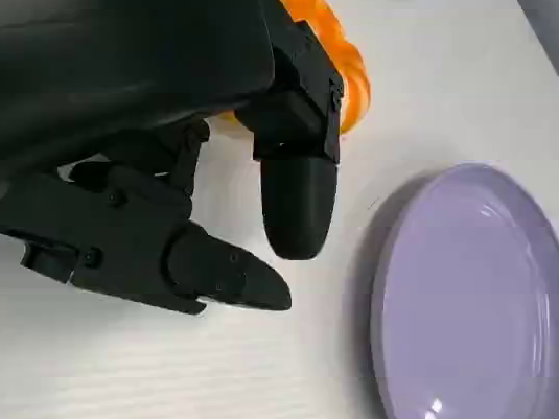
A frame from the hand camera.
<question>How far into the scene is point (342, 147), counting from the camera, in meters? Answer in a sentence.</question>
<answer>It's about 0.233 m away.</answer>
<question>Distance from camera: which is greater, point (442, 103) or point (424, 378)? Answer in a sentence.</question>
<answer>It's point (442, 103).</answer>
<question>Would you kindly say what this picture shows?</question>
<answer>It shows a black robotic gripper above a white surface, with a light purple plate to the right and an orange object partly hidden behind the gripper.</answer>
<question>Estimate how far from the lens the plate at (473, 299) is. Measure in meters. Tell me briefly.</question>
<answer>Around 0.269 m.</answer>
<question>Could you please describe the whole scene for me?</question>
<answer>A dark gripper reaches in from the left over a pale, plain surface. A shallow lavender dish with a raised rim sits at the right, partly cut off by the edge of the photo. Near the top, something bright orange with a wavy outline is partly covered by the gripper.</answer>
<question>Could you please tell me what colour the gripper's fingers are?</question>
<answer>The gripper's fingers are black.</answer>
